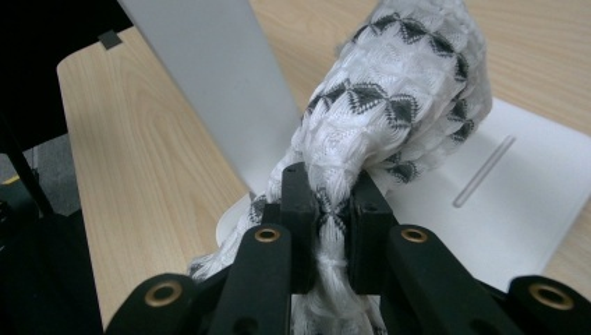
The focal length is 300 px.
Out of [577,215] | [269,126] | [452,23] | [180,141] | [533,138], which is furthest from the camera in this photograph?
[180,141]

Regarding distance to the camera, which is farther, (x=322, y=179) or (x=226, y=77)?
(x=226, y=77)

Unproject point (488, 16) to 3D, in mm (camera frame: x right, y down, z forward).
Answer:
(165, -129, 254)

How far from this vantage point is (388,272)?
3.01 inches

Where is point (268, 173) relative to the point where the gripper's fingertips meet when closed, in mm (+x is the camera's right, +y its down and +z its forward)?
(-19, -6, 0)

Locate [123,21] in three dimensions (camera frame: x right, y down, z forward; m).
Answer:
(-0.562, -0.483, 0.987)

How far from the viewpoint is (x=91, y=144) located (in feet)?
0.808

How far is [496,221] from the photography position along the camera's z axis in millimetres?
139

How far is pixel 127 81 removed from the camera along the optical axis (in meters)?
0.299

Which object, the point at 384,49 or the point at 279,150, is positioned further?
the point at 279,150

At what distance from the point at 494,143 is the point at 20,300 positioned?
1.105 ft

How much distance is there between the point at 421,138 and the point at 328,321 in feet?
0.211

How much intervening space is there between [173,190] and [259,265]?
155mm

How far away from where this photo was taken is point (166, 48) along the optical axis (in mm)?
97

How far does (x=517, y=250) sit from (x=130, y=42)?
1.346 feet

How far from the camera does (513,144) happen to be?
154 mm

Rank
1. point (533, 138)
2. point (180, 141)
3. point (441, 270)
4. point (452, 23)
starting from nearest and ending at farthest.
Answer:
point (441, 270) < point (452, 23) < point (533, 138) < point (180, 141)

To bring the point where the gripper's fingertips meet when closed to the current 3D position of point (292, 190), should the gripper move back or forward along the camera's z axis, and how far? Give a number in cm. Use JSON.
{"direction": "back", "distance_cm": 2.4}

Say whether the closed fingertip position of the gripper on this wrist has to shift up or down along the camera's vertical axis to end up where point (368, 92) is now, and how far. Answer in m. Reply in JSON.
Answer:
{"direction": "up", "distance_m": 0.030}

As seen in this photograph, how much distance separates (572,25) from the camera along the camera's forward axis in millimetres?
227

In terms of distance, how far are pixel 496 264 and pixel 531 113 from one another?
0.088 metres

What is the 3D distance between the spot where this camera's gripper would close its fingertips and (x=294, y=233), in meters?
0.035

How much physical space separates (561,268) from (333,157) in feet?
0.396

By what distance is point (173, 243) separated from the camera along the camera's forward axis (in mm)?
174

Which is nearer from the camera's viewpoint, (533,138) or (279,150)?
(279,150)

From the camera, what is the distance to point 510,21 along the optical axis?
0.244m

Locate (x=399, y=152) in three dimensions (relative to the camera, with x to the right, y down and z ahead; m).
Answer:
(0.036, -0.005, 0.104)
